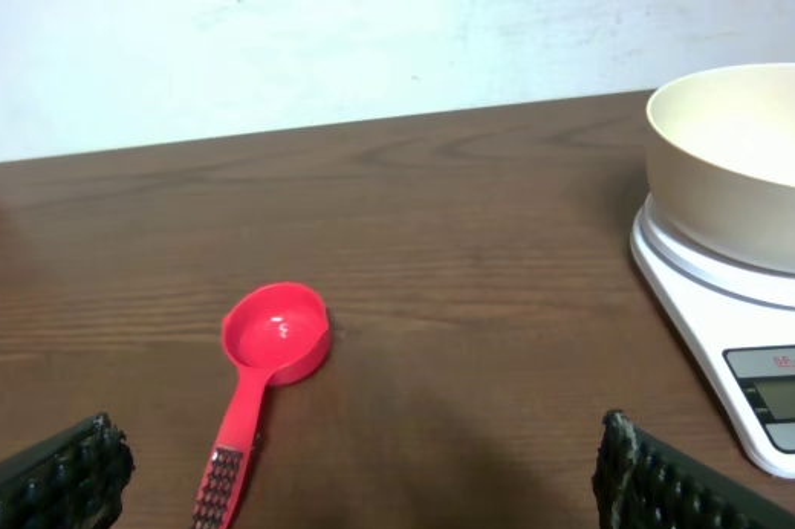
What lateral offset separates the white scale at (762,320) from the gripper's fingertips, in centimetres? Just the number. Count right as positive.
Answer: +21.4
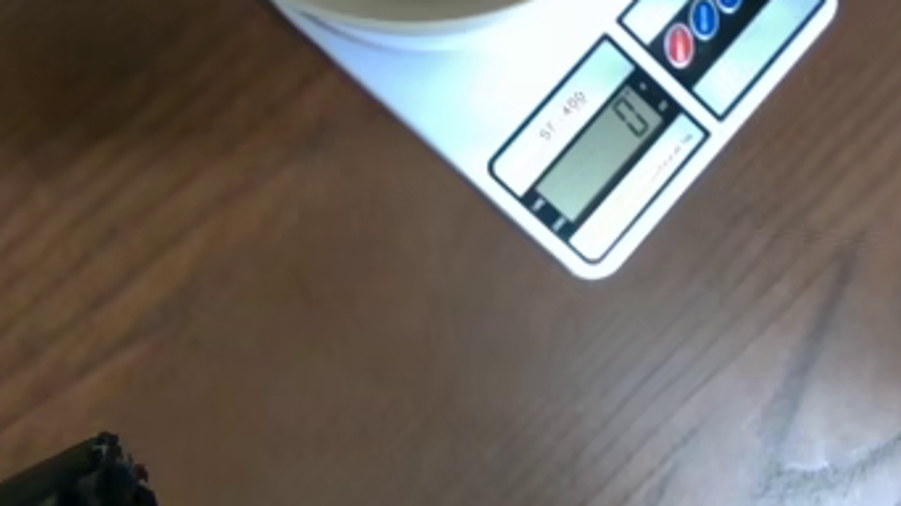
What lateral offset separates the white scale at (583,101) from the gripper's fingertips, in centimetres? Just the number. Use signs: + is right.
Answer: +1.1
